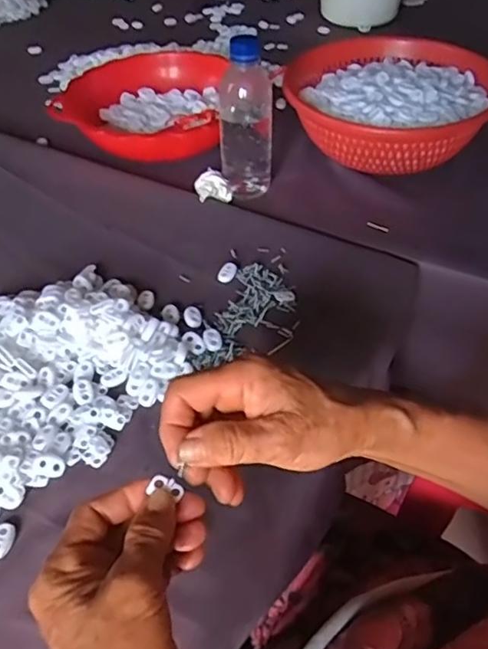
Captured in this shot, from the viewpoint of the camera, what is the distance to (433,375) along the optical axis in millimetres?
701

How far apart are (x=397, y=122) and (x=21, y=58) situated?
2.370 feet

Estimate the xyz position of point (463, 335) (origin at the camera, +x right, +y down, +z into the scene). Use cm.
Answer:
(24.5, 1.2, 64.7)

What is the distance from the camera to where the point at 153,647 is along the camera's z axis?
0.25 meters

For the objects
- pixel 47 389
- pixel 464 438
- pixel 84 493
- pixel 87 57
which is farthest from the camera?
pixel 87 57

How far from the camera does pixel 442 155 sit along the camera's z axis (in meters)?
0.66

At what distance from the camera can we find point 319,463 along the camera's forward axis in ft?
1.03

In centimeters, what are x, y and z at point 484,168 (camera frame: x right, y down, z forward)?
(30.5, -19.7, 72.3)

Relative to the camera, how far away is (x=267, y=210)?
0.67 metres

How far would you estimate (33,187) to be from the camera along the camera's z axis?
2.279 ft

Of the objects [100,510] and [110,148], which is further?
[110,148]

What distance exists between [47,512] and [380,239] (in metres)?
0.41

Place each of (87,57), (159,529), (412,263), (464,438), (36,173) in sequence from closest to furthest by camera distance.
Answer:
(159,529) < (464,438) < (412,263) < (36,173) < (87,57)

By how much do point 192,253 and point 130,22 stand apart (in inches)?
30.25

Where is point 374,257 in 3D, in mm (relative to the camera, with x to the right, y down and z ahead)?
(139, -71, 616)

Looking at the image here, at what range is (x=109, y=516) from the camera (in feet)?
1.01

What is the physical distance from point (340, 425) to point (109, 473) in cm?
19.5

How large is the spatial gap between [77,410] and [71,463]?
0.147 ft

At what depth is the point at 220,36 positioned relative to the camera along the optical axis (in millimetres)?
1060

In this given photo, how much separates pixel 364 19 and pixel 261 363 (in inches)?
38.83

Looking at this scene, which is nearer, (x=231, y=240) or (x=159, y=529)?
(x=159, y=529)

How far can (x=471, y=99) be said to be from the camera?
2.221ft
